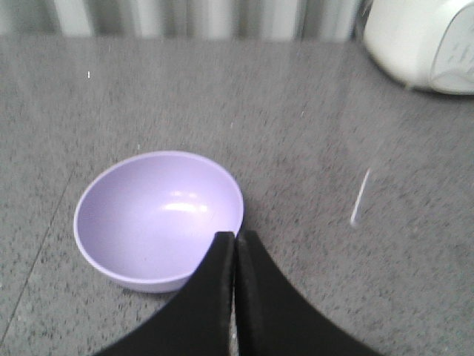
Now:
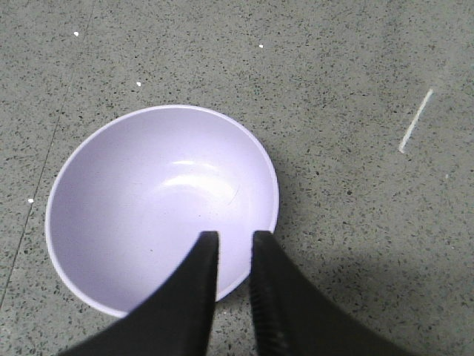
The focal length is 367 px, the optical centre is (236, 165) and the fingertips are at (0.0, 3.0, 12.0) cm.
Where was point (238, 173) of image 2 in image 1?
[214, 202]
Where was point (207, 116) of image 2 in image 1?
[194, 160]
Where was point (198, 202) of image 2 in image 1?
[183, 225]
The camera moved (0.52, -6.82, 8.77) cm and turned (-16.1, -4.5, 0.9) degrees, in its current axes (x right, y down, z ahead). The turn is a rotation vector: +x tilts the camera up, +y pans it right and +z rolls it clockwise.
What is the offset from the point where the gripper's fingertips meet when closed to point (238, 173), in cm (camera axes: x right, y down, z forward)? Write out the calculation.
Same point in image 1: (214, 202)
Lens distortion: small
Corrected for the turn = (214, 202) rotated by (16.1, 4.5, -0.9) degrees = (243, 98)
Parallax in y = 98 − 173 = -75 px
Pixels from centre = 98 − 165 = -67 px
Depth = (focal length × move down − pixels from centre × move ahead) / parallax = (367 × (-6.82) − (-67) × 8.77) / (-75) = (-2502.94 − (-587.59)) / (-75) = -1915.35 / (-75) = 25.5 cm
Right of the camera = (x − centre x) × depth / focal length = (238 − 236) × 25.5 / 367 = 0.1 cm
Down from the camera = (y − centre y) × depth / focal length = (173 − 165) × 25.5 / 367 = 0.6 cm
Offset = (right, down, depth) − fingertips = (0.1, 0.6, 25.5) − (0.0, 3.0, 12.0) = (0.1, -2.4, 13.5) cm
Is that point where the fingertips would close? no
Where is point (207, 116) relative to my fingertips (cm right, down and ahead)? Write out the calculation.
Same point in image 1: (194, 160)
Lens distortion: small
Corrected for the turn = (194, 160) rotated by (16.1, 4.5, -0.9) degrees = (221, 54)
Parallax in y = 54 − 116 = -62 px
Pixels from centre = 54 − 165 = -111 px
Depth = (focal length × move down − pixels from centre × move ahead) / parallax = (367 × (-6.82) − (-111) × 8.77) / (-62) = (-2502.94 − (-973.47)) / (-62) = -1529.47 / (-62) = 24.7 cm
Right of the camera = (x − centre x) × depth / focal length = (207 − 236) × 24.7 / 367 = -2.0 cm
Down from the camera = (y − centre y) × depth / focal length = (116 − 165) × 24.7 / 367 = -3.3 cm
Offset = (right, down, depth) − fingertips = (-2.0, -3.3, 24.7) − (0.0, 3.0, 12.0) = (-2.0, -6.3, 12.7) cm
Is that point where the fingertips would close? no
